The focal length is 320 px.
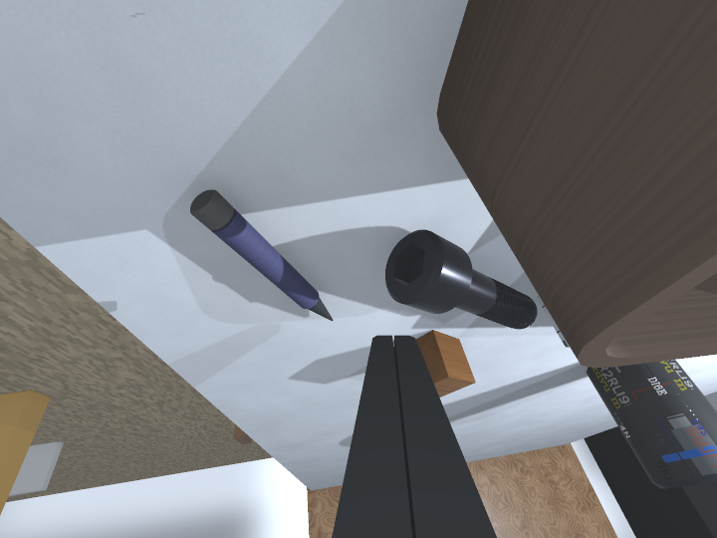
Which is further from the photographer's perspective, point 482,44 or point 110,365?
point 110,365

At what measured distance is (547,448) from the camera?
106.5 centimetres

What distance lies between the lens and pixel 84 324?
1262mm

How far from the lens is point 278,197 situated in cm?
11.0

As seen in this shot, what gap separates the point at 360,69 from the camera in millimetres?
83

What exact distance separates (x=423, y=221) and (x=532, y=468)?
1237 millimetres

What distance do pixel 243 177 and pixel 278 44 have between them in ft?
0.13

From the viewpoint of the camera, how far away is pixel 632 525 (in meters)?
0.96

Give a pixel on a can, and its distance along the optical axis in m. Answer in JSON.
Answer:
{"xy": [662, 420], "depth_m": 0.275}

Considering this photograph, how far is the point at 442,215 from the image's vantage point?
0.425ft

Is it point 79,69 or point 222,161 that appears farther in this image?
point 222,161

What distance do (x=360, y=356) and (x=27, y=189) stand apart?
7.40 inches

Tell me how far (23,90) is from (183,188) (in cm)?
3.9

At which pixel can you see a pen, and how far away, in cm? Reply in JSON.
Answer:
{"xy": [255, 249], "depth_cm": 11.4}

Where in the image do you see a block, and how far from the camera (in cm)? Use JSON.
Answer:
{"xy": [445, 362], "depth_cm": 19.9}

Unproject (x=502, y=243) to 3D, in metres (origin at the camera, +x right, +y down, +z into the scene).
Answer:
(0.068, -0.012, 0.150)

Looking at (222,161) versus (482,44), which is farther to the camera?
(222,161)

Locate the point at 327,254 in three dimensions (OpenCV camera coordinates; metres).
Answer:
(-0.014, -0.006, 0.137)

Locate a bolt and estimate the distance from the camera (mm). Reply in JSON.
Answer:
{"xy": [451, 282], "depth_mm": 118}

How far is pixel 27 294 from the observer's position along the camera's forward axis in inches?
42.65

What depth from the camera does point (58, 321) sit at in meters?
1.22
